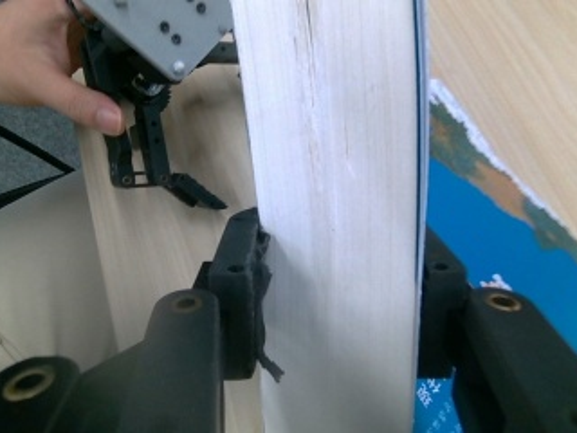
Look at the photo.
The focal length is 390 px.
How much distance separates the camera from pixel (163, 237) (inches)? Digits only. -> 11.0
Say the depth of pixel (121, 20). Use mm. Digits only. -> 180
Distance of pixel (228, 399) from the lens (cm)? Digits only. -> 24.2
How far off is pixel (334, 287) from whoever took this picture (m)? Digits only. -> 0.085
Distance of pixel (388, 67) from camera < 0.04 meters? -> No.
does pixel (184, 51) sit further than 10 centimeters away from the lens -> Yes.
